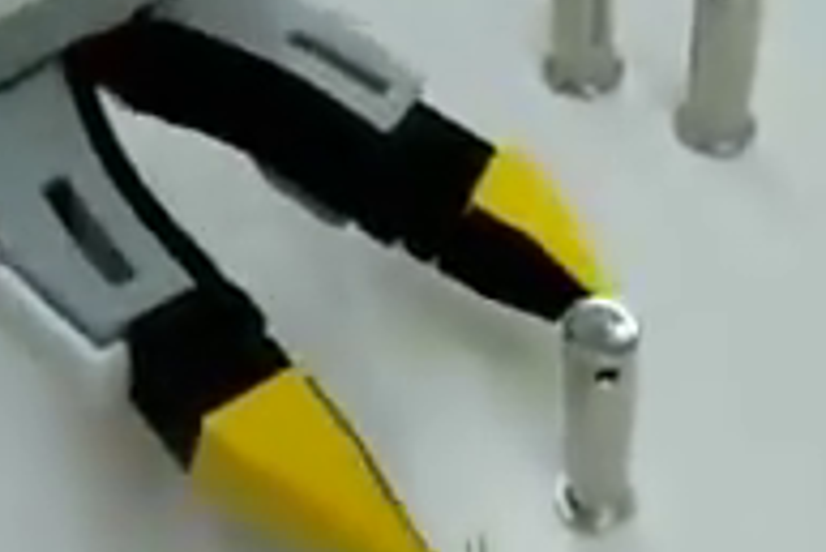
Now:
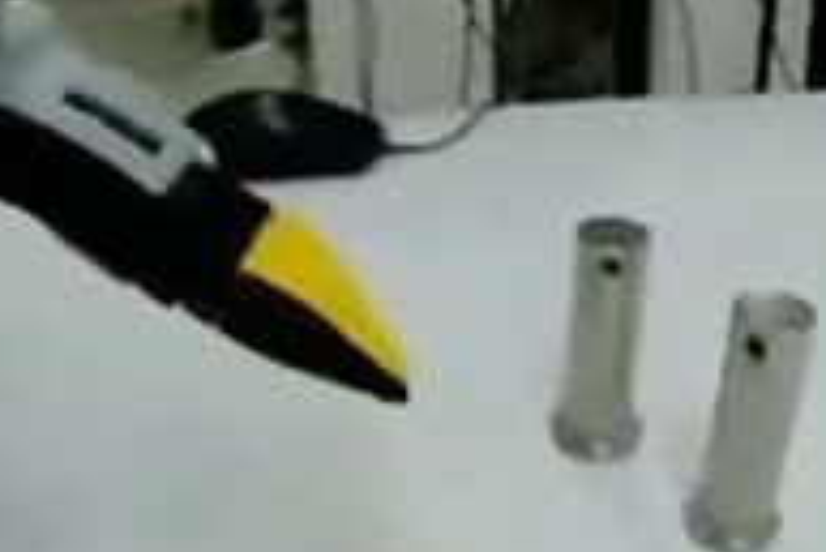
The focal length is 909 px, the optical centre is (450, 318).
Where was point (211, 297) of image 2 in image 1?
moved
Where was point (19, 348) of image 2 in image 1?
hidden
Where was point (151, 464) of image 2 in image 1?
[208, 181]
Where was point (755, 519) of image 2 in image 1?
[736, 126]
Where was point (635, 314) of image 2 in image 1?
out of view
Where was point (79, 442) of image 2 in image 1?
hidden
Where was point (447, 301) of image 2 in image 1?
out of view
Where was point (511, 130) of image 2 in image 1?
out of view
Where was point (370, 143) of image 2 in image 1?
out of view
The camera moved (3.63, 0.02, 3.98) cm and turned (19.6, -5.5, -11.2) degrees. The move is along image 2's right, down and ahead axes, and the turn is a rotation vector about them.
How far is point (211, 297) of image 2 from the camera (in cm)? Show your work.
In image 1: it moved, so can't triangulate
Estimated depth ≈ 19.2 cm
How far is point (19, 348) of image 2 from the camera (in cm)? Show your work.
In image 1: hidden, so can't triangulate
Estimated depth ≈ 30.7 cm
